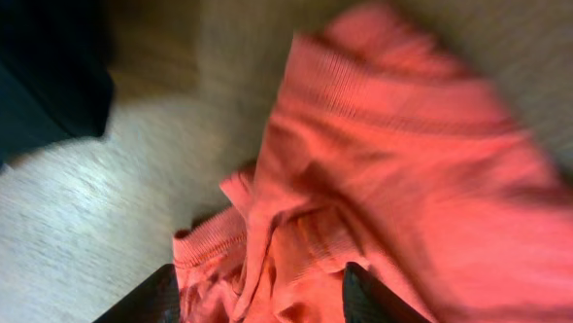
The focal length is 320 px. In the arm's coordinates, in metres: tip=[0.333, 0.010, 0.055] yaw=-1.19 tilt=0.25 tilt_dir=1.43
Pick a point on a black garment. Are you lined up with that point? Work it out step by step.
Black garment: at (32, 85)
Spot straight below the gripper: (287, 202)
Error right in the picture ≈ -0.087 m
Error up in the picture ≈ 0.054 m
Picture right, in the arm's axes = (cos(yaw), sin(yaw)) = (cos(-1.19), sin(-1.19)) = (0.372, -0.928)
Picture up, in the arm's axes = (-sin(yaw), cos(yaw)) = (0.928, 0.372)
Move = error right · picture right + error up · picture up = -0.087 · (0.372, -0.928) + 0.054 · (0.928, 0.372) = (0.018, 0.101) m
Goal = tip + move = (0.333, 0.010) + (0.018, 0.101) = (0.351, 0.111) m
Distance to move = √(0.018² + 0.101²) = 0.103 m
Lined up (within 0.02 m)? 0.103 ≥ 0.02, so no
